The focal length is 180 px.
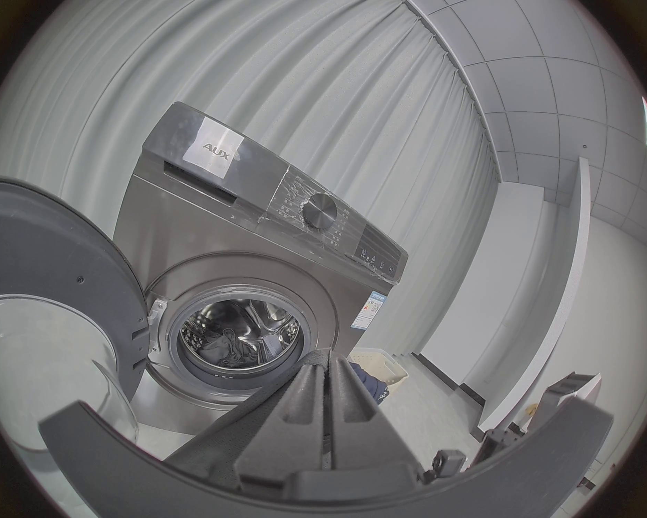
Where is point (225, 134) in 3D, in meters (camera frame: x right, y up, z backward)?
(-0.142, 0.181, -0.207)

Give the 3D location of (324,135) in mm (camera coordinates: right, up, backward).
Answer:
(4, 593, -756)

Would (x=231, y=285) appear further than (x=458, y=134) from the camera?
No

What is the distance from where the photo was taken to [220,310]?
610 millimetres

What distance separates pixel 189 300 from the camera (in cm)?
26.5

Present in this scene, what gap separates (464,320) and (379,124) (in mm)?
2337

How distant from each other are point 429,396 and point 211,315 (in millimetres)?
1942

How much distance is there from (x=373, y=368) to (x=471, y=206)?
6.210ft

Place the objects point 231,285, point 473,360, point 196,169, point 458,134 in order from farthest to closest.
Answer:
point 473,360 → point 458,134 → point 231,285 → point 196,169

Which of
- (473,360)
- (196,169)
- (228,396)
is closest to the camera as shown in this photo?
(196,169)

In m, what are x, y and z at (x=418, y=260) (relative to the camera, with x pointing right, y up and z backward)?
(0.774, -0.013, -1.362)

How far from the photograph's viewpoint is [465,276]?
1.99 meters

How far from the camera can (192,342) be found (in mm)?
494

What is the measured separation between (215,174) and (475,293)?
269.2 centimetres

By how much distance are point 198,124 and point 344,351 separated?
58.5 cm

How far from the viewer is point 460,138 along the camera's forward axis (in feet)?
3.93

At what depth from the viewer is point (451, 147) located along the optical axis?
3.837 ft

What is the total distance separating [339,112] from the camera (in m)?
0.75

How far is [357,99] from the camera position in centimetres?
75.6

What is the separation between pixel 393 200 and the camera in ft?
3.47

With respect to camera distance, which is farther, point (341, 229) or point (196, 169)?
point (341, 229)

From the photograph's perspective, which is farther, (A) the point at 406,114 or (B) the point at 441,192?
(B) the point at 441,192
